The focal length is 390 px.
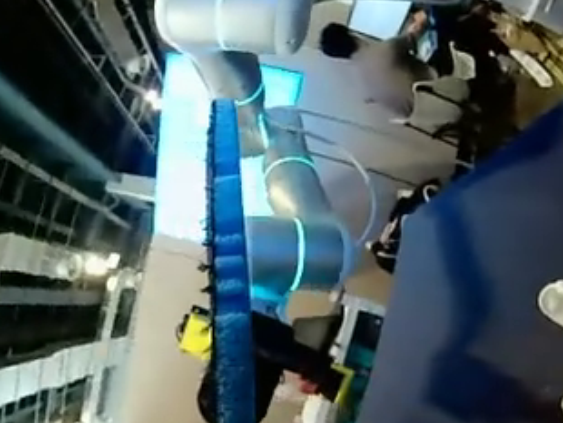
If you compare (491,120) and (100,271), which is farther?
(100,271)

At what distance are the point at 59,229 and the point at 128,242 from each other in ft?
5.541

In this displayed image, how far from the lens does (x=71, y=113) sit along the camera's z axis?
5.610 metres

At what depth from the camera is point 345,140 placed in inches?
87.99

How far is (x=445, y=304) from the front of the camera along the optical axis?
676mm

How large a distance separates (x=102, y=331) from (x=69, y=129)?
3878 mm

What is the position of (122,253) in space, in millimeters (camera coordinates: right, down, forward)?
(-3178, 741, 7242)

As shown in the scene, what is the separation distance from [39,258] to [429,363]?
5821 millimetres

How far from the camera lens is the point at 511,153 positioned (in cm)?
57.0

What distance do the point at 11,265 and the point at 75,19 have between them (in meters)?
4.024

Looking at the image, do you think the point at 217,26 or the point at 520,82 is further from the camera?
the point at 520,82

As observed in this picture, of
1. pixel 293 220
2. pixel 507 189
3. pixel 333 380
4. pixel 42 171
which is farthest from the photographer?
pixel 42 171

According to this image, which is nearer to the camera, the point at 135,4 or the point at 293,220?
the point at 293,220

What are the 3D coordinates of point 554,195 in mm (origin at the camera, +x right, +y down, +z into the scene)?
(367, -48, 426)

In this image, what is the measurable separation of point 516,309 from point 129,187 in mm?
7154

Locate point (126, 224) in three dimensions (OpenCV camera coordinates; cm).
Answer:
(-309.8, 15.7, 731.8)

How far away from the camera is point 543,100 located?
5.206ft

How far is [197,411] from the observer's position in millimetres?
2286

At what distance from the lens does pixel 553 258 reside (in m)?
0.398

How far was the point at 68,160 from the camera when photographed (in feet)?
18.610

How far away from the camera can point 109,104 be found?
6609mm

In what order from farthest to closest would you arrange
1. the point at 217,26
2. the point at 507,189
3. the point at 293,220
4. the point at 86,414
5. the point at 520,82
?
the point at 86,414 → the point at 520,82 → the point at 507,189 → the point at 293,220 → the point at 217,26

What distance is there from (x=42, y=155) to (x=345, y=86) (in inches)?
201.05
